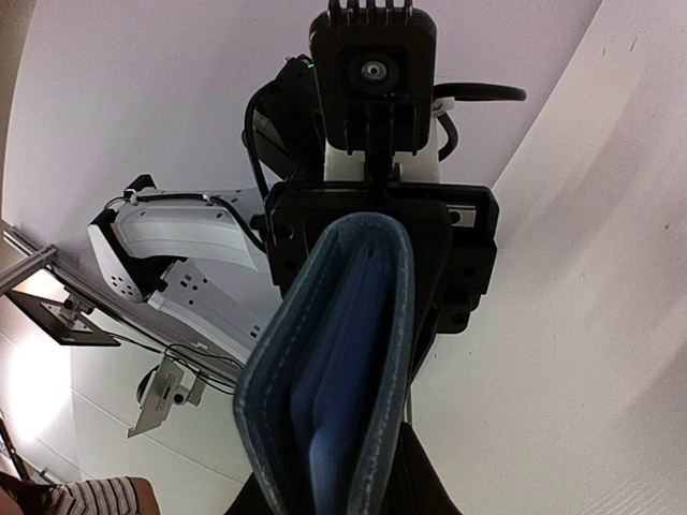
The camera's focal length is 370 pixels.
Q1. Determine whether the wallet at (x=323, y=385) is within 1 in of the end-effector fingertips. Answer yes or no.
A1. no

